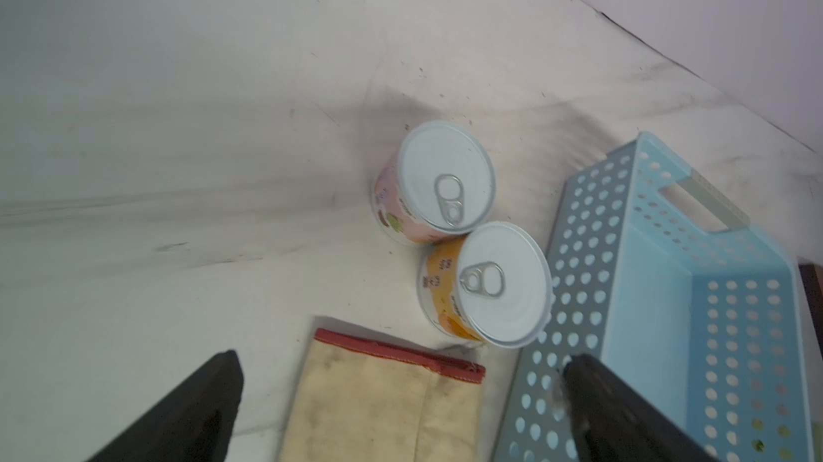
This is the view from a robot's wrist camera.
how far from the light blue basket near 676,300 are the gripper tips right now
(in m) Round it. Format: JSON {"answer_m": 0.39}
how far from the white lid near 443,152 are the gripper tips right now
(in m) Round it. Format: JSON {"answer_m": 0.16}
